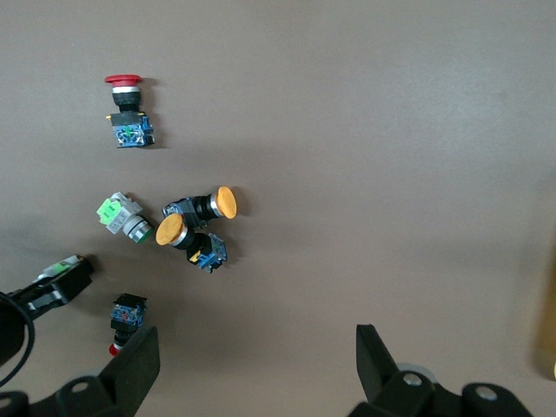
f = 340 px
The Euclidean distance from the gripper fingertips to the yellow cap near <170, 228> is 8.8in.
